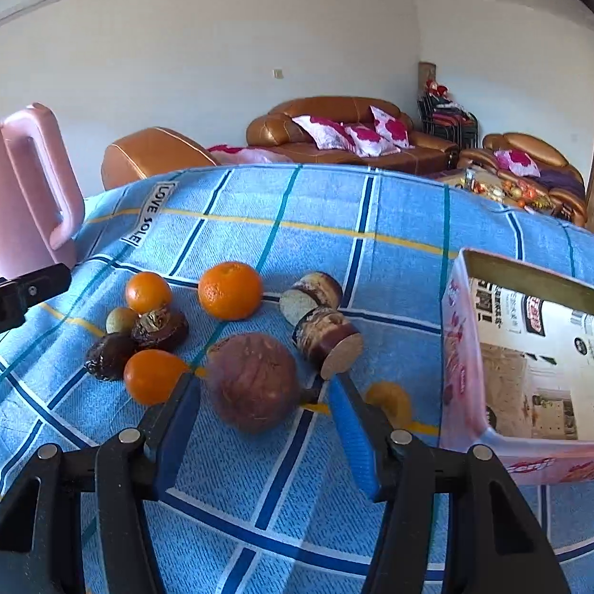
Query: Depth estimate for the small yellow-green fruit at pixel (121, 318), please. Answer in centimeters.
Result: 19.7 cm
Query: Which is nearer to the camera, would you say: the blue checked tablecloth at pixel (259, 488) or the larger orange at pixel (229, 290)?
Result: the blue checked tablecloth
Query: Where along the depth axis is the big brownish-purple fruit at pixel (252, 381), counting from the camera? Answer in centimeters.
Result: 12.2 cm
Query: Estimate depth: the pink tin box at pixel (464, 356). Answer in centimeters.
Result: 12.4 cm
